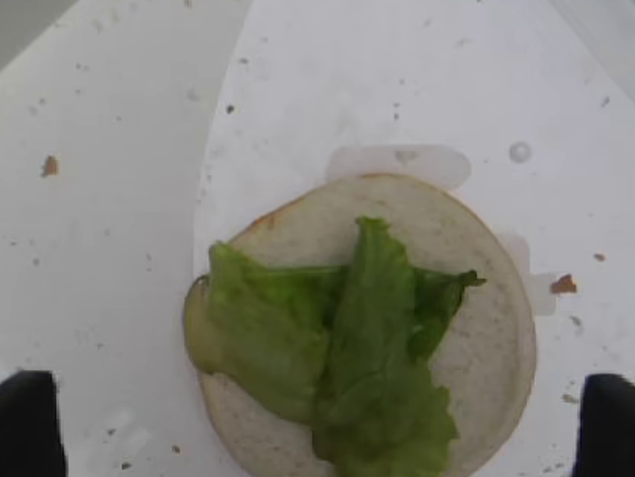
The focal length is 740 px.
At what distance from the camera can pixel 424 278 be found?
0.649ft

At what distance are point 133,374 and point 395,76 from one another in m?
0.120

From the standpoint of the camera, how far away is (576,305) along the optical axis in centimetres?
21.4

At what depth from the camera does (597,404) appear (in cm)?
11.1

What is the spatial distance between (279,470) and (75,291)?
0.270 feet

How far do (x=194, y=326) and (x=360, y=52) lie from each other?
93mm

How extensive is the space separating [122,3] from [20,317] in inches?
3.97

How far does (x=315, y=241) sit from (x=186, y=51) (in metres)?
0.069

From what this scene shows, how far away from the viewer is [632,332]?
0.213 meters

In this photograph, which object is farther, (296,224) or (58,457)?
(296,224)

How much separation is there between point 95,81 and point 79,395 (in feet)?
0.317

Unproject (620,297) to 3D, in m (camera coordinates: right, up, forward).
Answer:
(0.086, -0.017, 0.212)

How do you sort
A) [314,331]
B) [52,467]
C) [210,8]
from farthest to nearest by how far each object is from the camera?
[210,8] → [314,331] → [52,467]

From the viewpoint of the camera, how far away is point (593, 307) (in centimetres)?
21.3

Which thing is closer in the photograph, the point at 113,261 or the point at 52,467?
the point at 52,467

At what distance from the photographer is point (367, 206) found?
0.672 feet

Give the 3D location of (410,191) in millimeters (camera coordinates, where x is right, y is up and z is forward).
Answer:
(26, 13, 204)

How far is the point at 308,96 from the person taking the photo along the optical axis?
0.217 meters

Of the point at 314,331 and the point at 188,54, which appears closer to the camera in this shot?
the point at 314,331

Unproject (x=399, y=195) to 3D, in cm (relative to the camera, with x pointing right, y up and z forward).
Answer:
(2.3, 1.2, 20.4)

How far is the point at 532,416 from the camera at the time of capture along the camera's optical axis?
21.8 centimetres

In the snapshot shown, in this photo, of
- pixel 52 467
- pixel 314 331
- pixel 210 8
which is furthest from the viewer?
pixel 210 8

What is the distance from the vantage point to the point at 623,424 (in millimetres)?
103
